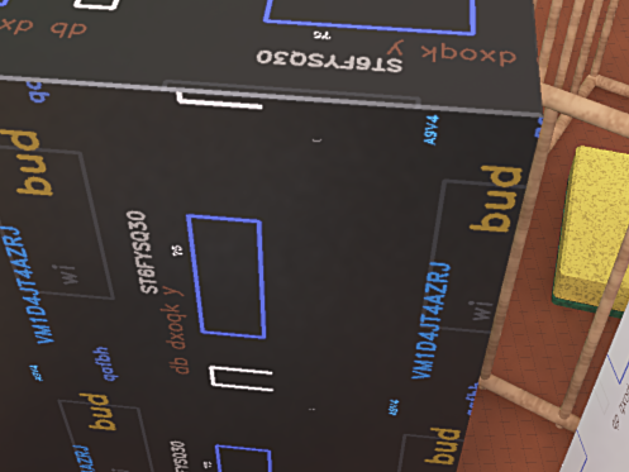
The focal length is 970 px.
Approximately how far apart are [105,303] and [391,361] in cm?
10.1

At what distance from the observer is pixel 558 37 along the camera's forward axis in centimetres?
77.2

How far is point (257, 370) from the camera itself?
0.353 meters

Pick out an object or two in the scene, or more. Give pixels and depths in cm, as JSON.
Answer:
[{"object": "sponge", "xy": [605, 222], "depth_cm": 59.6}]

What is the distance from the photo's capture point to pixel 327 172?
0.276 metres

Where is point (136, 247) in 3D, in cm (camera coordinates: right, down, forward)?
(-5.7, 0.4, 30.9)

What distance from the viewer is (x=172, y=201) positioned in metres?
0.291

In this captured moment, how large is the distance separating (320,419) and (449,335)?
74 mm

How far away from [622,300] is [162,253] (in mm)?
349

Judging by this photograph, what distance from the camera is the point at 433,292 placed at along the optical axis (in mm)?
311

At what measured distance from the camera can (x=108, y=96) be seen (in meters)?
0.263

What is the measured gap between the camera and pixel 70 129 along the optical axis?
0.898ft

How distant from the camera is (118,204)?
0.295 metres

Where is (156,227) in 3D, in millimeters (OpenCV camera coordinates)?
(-49, -3, 301)
